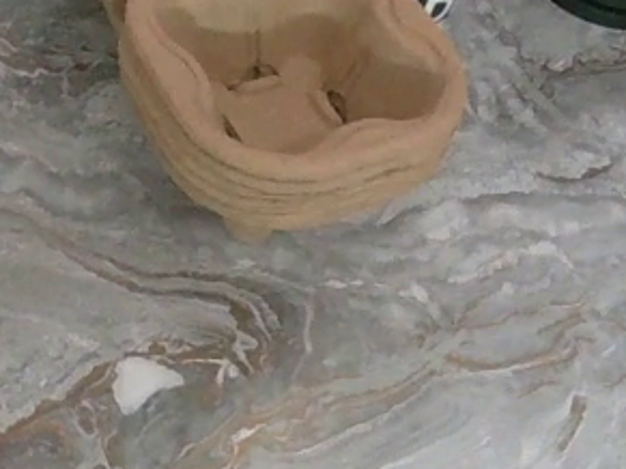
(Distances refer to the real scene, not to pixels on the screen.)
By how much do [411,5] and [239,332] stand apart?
13.2cm

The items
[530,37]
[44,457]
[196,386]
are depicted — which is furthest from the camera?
[530,37]

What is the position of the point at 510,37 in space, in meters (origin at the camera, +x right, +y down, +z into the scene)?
(0.099, -0.099, 0.413)

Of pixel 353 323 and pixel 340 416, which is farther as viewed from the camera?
pixel 353 323

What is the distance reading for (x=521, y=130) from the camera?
1.234ft

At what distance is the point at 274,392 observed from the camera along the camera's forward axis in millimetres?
285

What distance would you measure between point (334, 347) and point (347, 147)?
7.7 centimetres

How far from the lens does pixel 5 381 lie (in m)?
0.273

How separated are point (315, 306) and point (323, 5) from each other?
11.5 centimetres

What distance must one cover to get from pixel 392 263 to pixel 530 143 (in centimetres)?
9.9

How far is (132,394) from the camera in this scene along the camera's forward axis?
0.909 feet

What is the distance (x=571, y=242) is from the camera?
0.344m

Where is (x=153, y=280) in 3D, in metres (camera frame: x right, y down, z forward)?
(-0.055, 0.016, 0.302)

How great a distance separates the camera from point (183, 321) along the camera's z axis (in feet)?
0.966

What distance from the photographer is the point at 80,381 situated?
10.90 inches

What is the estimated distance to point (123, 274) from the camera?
301 millimetres

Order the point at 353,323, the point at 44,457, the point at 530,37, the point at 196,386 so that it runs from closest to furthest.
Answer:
1. the point at 44,457
2. the point at 196,386
3. the point at 353,323
4. the point at 530,37

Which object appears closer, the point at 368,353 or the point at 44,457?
the point at 44,457

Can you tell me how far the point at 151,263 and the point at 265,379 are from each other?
59 millimetres

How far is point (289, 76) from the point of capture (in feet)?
1.081

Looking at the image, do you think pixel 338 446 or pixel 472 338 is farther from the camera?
pixel 472 338

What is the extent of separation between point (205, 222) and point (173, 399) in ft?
0.231

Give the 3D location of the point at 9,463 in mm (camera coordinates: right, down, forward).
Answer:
(-89, 67, 259)
